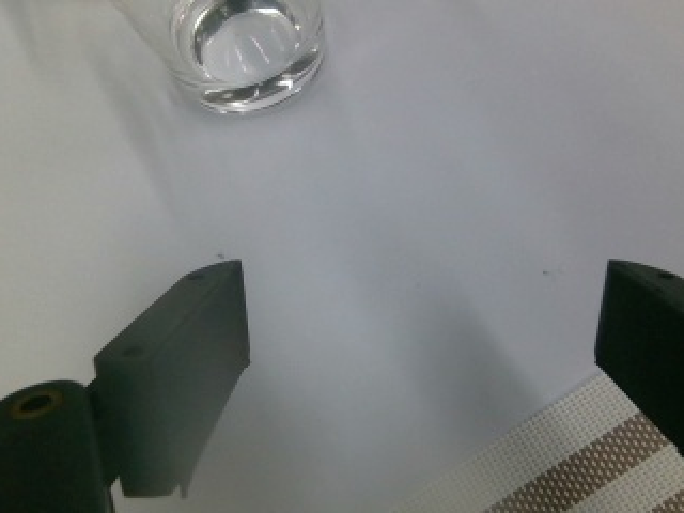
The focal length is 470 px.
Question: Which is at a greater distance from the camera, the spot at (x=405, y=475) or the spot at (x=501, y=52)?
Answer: the spot at (x=501, y=52)

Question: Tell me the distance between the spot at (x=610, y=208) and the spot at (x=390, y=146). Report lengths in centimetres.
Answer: 8.2 cm

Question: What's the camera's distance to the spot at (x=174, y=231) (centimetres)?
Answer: 17.6 cm

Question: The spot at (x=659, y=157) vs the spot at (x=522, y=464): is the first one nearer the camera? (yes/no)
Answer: no

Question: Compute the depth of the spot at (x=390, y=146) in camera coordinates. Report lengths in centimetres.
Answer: 17.5 cm

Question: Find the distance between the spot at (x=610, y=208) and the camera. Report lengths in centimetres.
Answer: 15.5 cm

